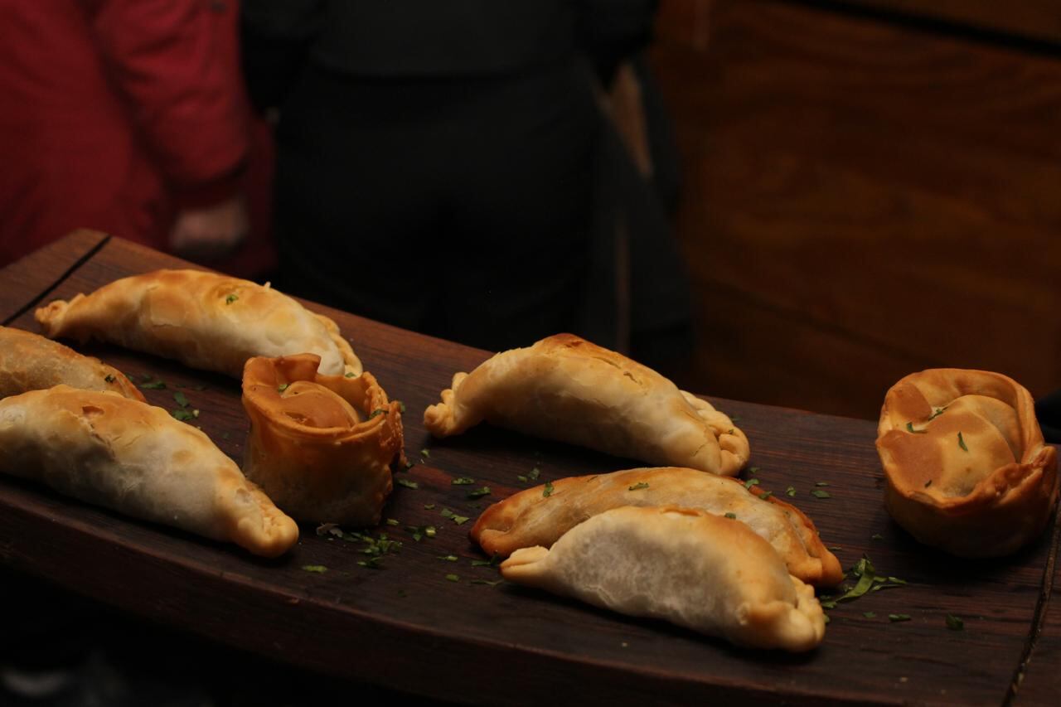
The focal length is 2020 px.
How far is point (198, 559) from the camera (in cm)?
68.5
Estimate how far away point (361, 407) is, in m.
0.74
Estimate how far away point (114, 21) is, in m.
1.01
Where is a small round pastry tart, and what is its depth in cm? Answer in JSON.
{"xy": [319, 438], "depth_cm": 69.9}
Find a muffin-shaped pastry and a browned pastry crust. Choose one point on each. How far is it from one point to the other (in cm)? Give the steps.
Muffin-shaped pastry: at (966, 462), depth ≈ 71.1 cm
Browned pastry crust: at (656, 490), depth ≈ 70.3 cm
Difference across the image ≈ 11.0 cm
Depth difference = 71.1 - 70.3 = 0.8 cm
Straight-line distance = sqrt(difference across the image^2 + depth difference^2) = sqrt(11.0^2 + 0.8^2) = 11.0 cm
